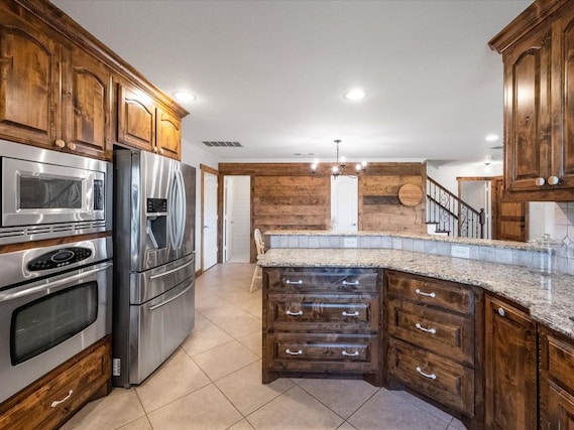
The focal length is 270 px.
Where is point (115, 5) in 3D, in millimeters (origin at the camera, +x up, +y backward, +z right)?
(1073, -1431, -873)

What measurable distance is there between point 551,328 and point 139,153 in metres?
2.41

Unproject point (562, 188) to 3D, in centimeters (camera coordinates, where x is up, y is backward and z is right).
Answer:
(12, -122, 129)

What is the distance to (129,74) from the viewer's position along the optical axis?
207 cm

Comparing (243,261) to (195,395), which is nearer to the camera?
(195,395)

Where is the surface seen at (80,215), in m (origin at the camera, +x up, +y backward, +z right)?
(0.00, -1.65, -1.21)

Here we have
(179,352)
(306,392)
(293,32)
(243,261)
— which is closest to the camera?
(293,32)

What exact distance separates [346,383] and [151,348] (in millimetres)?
1476

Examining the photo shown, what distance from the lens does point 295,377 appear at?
2.07 metres

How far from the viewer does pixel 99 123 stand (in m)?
1.84

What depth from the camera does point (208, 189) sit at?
18.1 feet

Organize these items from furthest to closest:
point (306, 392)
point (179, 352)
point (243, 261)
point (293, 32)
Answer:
point (243, 261) → point (179, 352) → point (306, 392) → point (293, 32)

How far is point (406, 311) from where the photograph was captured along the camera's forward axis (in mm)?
1781

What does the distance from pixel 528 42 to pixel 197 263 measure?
4969 mm

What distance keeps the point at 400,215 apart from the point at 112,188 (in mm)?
5346

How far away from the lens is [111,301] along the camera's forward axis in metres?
1.93

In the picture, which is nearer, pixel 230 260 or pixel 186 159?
pixel 186 159

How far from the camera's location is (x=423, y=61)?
1877 millimetres

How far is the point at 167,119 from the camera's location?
8.74 feet

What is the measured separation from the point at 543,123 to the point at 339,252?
159 centimetres

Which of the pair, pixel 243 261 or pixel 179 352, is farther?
pixel 243 261

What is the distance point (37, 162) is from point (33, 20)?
72 cm

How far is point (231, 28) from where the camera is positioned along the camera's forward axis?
158cm
